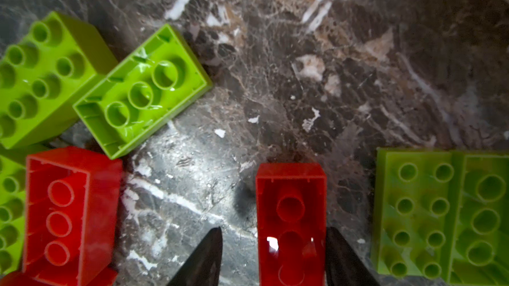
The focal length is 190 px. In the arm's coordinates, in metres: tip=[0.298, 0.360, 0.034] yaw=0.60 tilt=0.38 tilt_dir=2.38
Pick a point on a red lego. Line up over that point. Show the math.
Red lego: at (291, 185)
Going straight down, the gripper lands at: (269, 238)
Error right in the image ≈ 0.011 m
Error up in the image ≈ 0.026 m
Image right, in the arm's axes = (cos(yaw), sin(yaw)) = (cos(0.60), sin(0.60)) = (0.825, 0.565)
Image up, in the arm's axes = (-sin(yaw), cos(yaw)) = (-0.565, 0.825)
Move = error right × image right + error up × image up = 0.011 × (0.825, 0.565) + 0.026 × (-0.565, 0.825) = (-0.006, 0.028) m
Goal = tip + move = (0.298, 0.360) + (-0.006, 0.028) = (0.292, 0.388) m
Length of the move = √((-0.006)² + 0.028²) = 0.029 m
Lined up before moving (within 0.02 m)? 0.029 ≥ 0.02, so no
